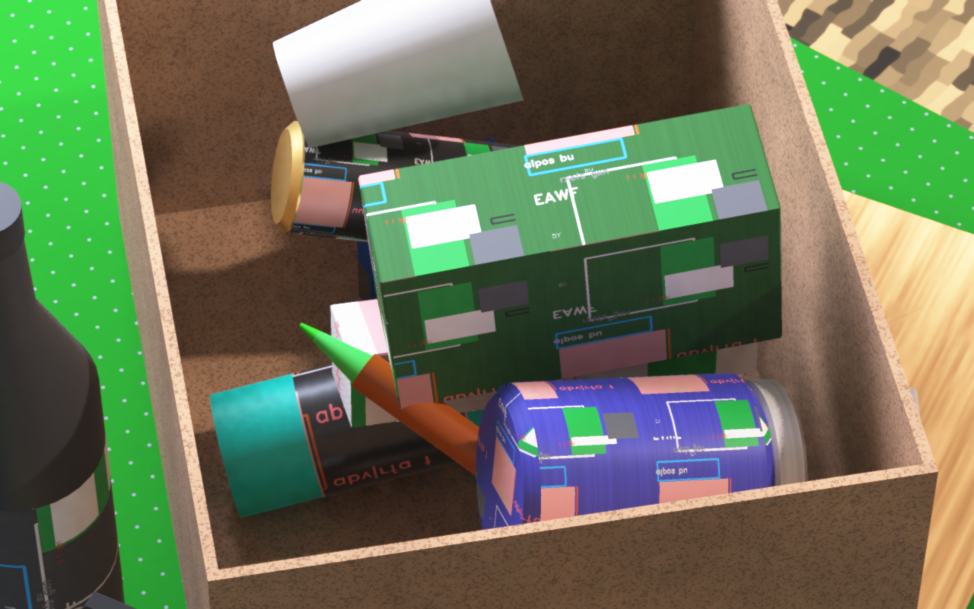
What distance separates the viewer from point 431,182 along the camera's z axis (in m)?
1.611

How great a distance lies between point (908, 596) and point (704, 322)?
15.2 centimetres

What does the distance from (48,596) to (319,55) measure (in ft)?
0.899

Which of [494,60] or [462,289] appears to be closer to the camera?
[462,289]

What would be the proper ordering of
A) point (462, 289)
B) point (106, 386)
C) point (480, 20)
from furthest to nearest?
point (106, 386)
point (480, 20)
point (462, 289)

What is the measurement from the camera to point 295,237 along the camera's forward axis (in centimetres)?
190.3

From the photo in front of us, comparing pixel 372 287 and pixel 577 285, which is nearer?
pixel 577 285

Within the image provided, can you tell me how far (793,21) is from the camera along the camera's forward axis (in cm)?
291.1

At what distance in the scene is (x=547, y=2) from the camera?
6.071 ft

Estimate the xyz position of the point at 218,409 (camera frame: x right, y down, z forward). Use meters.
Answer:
(-0.125, 0.049, 1.753)

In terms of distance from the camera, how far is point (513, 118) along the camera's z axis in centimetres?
190.8

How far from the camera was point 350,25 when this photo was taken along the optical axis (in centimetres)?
171.2

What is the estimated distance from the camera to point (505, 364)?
164.3 centimetres

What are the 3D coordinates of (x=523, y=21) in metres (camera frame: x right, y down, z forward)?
(0.018, -0.140, 1.857)

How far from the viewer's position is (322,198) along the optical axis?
1748 mm

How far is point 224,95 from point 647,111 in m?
0.222

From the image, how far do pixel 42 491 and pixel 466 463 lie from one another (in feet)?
0.619
